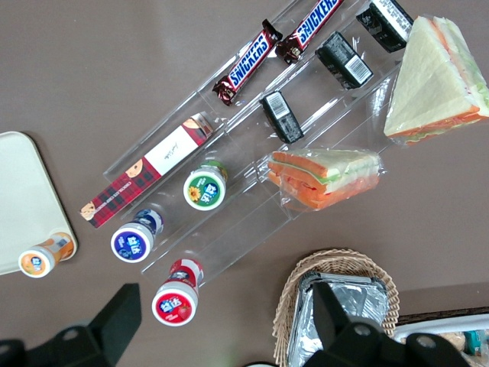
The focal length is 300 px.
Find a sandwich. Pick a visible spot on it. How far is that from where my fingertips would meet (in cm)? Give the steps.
Where the fingertips would meet: at (229, 285), depth ≈ 15.5 cm
Sandwich: at (435, 80), depth ≈ 31.2 cm
Forward = object depth - fingertip depth = 31.2 - 15.5 = 15.7 cm
Right of the fingertips ≈ 21.1 cm
Down from the fingertips ≈ -16.4 cm
Distance = √(forward² + right² + down²) = √(15.7² + 21.1² + (-16.4)²) = 31.0 cm
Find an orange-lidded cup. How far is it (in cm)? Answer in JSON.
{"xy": [46, 258], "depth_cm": 51.4}
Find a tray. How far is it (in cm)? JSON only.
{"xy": [27, 199], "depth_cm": 57.4}
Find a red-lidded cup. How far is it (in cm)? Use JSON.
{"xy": [176, 300], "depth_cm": 39.0}
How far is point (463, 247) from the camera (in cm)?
58.2
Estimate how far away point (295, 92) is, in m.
0.513
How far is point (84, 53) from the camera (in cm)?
50.8
